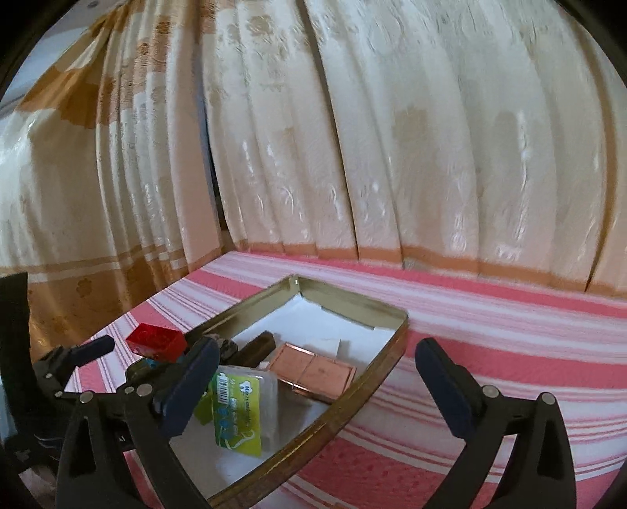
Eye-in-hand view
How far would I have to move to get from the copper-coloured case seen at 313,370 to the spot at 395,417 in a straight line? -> 0.092m
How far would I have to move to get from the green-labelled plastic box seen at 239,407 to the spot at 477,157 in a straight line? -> 0.452m
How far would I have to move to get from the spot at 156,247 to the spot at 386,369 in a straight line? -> 0.977m
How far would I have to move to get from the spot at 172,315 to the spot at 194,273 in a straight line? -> 0.197m
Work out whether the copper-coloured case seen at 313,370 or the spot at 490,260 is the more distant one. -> The spot at 490,260
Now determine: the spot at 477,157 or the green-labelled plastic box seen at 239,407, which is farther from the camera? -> The spot at 477,157
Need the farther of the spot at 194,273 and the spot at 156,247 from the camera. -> The spot at 156,247
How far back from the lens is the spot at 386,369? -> 0.223m
